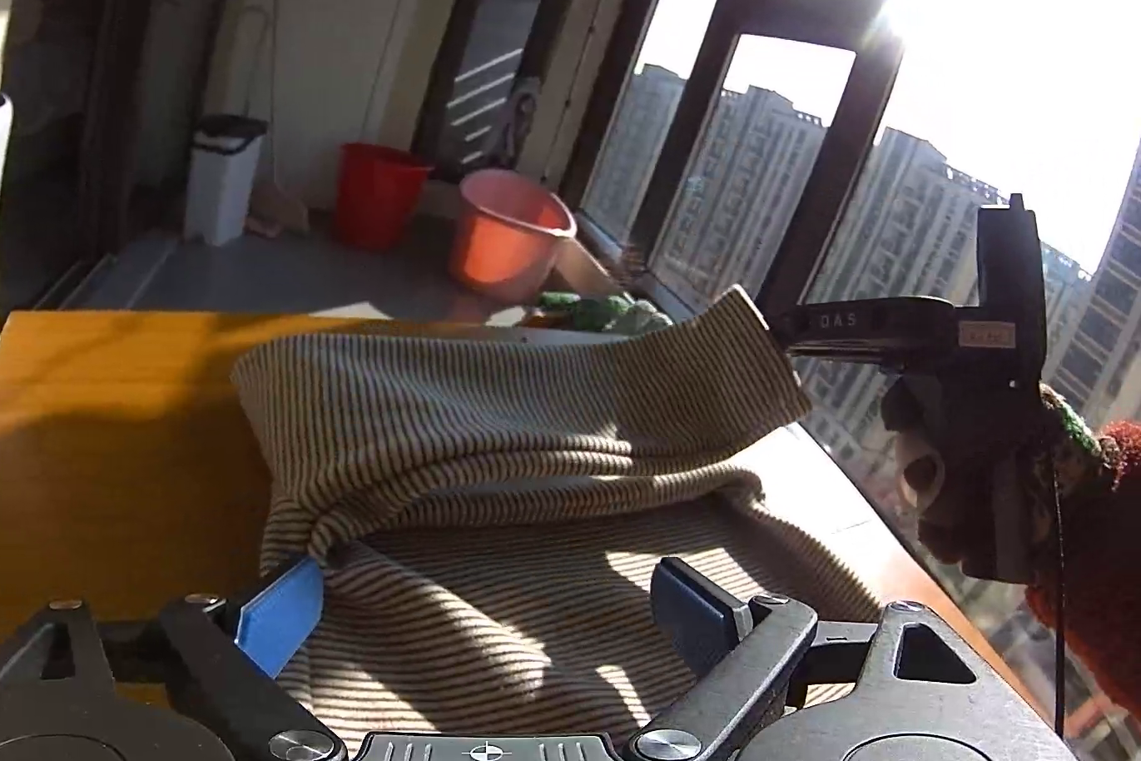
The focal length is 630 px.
Which direction, right or left, gets the pink plastic bucket located at 512,223 over to the white bin located at 225,147?
left
Is the 800 millimetres finger gap too small to fit the pink plastic bucket located at 512,223?
No.
